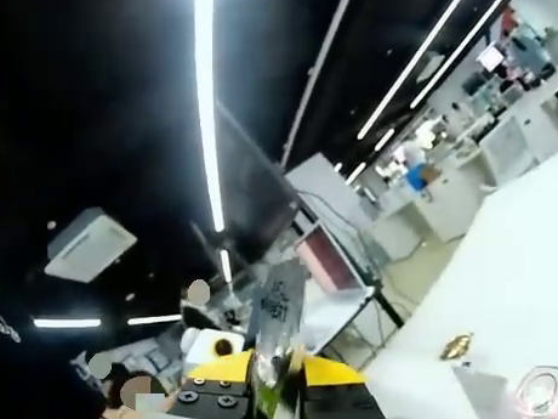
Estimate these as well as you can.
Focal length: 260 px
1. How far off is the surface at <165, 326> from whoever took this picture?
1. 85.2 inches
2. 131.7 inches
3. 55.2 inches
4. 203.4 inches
4. 203.4 inches
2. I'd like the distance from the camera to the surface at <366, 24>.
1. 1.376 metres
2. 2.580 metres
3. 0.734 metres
2. 2.580 metres
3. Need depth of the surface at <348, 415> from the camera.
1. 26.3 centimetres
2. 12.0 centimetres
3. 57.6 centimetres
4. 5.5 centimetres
4. 5.5 centimetres
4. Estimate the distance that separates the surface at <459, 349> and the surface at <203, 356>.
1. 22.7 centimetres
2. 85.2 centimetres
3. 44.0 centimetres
3. 44.0 centimetres
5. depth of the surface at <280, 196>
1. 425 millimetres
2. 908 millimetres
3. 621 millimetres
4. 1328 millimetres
3. 621 millimetres
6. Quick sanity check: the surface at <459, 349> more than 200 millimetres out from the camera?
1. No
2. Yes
2. Yes
